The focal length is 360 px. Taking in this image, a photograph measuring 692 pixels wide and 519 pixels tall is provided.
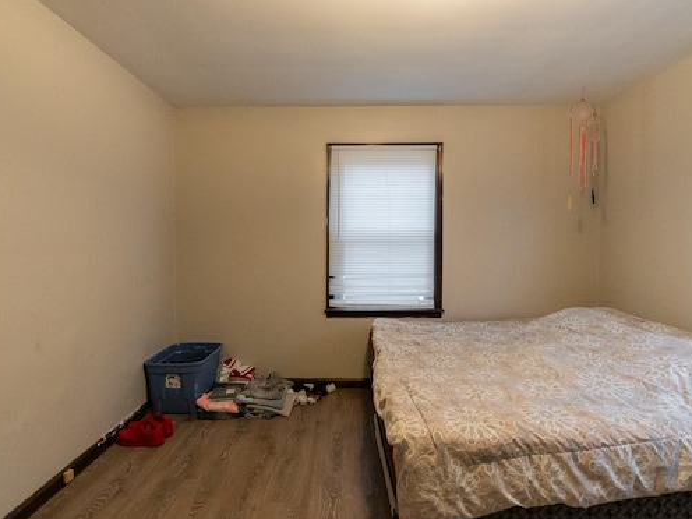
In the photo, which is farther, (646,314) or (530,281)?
(530,281)

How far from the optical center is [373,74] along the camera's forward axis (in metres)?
2.37

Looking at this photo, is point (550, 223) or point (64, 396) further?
point (550, 223)

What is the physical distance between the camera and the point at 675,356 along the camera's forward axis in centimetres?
184

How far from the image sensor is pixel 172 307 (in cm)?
306

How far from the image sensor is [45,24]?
1.69 m

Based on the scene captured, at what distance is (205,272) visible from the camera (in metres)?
3.10

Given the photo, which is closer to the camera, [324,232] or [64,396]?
[64,396]

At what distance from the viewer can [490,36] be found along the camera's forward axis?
194cm

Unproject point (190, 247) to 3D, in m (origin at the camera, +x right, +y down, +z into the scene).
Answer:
(-1.34, -0.11, 3.09)

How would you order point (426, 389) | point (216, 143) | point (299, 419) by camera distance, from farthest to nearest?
1. point (216, 143)
2. point (299, 419)
3. point (426, 389)

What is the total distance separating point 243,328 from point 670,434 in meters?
2.72

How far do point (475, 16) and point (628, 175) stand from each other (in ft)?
6.17

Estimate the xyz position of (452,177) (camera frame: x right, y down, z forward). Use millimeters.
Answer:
(904, -696, 3045)

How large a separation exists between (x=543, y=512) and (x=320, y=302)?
2.10 m

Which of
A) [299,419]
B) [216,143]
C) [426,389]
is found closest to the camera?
[426,389]

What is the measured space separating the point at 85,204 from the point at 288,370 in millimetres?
1937

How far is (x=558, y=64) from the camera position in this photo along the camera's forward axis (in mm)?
2275

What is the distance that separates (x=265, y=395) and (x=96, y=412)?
3.38ft

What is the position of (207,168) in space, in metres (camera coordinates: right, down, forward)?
(-1.19, -0.78, 3.05)

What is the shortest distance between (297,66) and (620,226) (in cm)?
271

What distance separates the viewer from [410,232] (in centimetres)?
309

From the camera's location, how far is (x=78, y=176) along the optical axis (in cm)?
194
